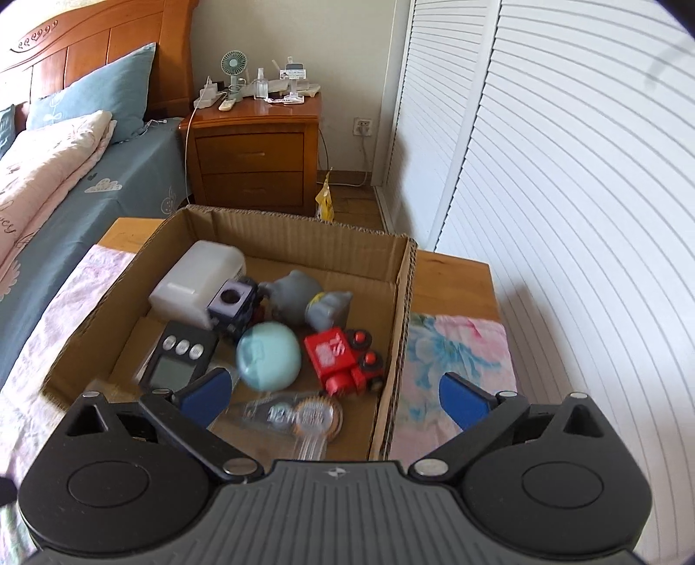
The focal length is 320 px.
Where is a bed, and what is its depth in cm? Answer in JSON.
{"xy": [86, 174], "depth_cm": 69.7}
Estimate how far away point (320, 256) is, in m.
0.333
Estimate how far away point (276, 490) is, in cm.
5.0
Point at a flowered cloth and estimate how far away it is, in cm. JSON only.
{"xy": [455, 347], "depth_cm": 29.9}
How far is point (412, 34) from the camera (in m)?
0.889
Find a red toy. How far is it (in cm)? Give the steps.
Pixel: (343, 359)
Endpoints: (335, 327), (357, 393)
Size in pixels = √((357 - 335)² + (393 - 327)²) = 70 px
Physical size ≈ 5.3 cm
Distance from the camera = focal length · physical size / size in pixels = 320 · 5.3 / 70 = 24.2 cm
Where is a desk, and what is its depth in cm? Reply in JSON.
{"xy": [452, 270], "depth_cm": 37.8}
